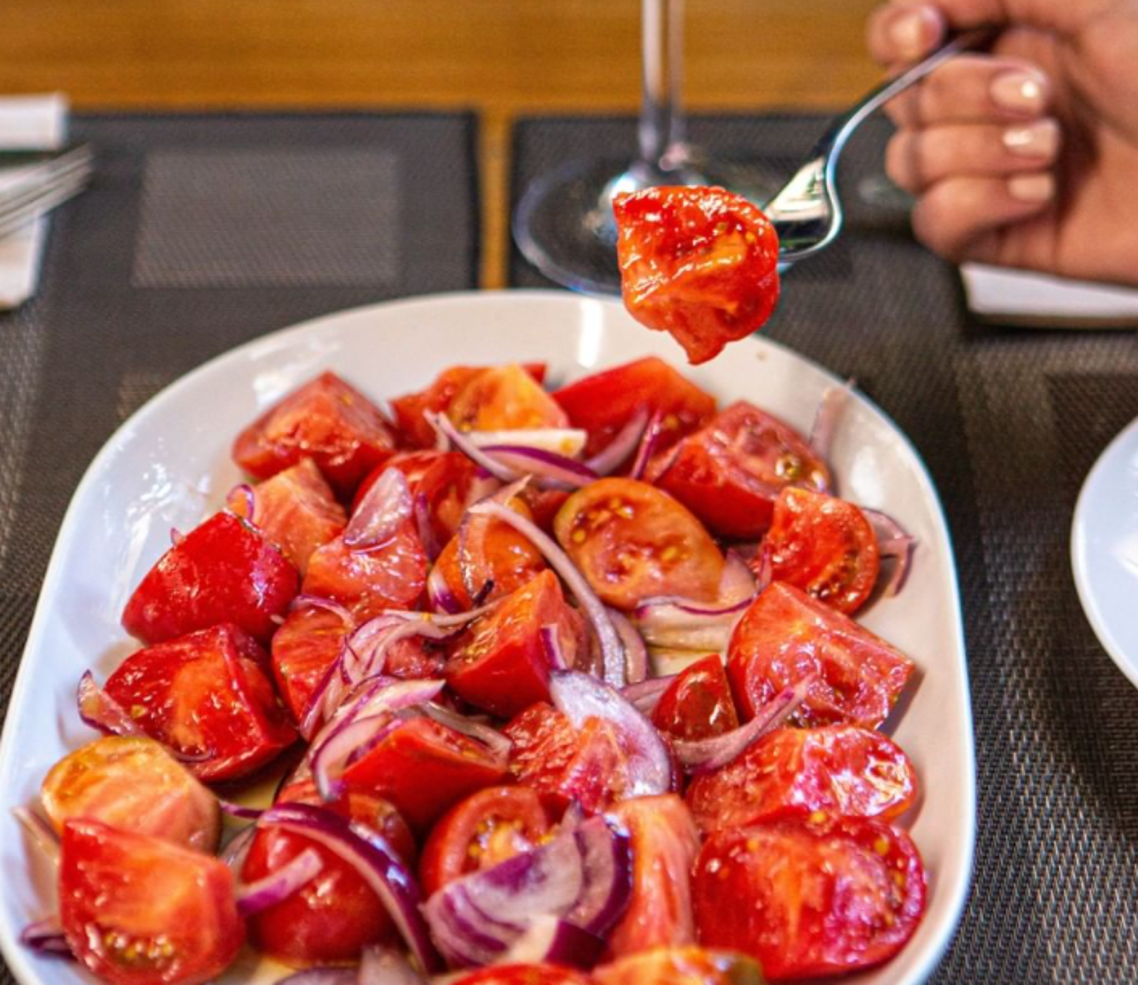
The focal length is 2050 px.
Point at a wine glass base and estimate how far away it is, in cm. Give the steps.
Pixel: (587, 211)
Edges: (519, 244), (758, 166)
Size in the image = √((758 − 519)² + (244 − 166)²) = 251 px
Real size ≈ 7.8 cm
Depth = focal length × real size / size in the image = 2050 × 7.8 / 251 = 63.7 cm
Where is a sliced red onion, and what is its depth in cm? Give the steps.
Pixel: (573, 582)
Edges: (492, 500), (622, 685)
Size in the image = √((622 − 492)² + (685 − 500)²) = 226 px
Real size ≈ 5.4 cm
Depth = focal length × real size / size in the image = 2050 × 5.4 / 226 = 49.0 cm
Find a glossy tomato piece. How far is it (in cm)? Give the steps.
Pixel: (806, 779)
Edges: (687, 793), (911, 766)
Size in the image = √((911 − 687)² + (793 − 766)²) = 226 px
Real size ≈ 4.9 cm
Depth = focal length × real size / size in the image = 2050 × 4.9 / 226 = 44.4 cm
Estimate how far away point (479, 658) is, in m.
0.464
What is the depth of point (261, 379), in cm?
53.7
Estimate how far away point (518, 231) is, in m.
0.635
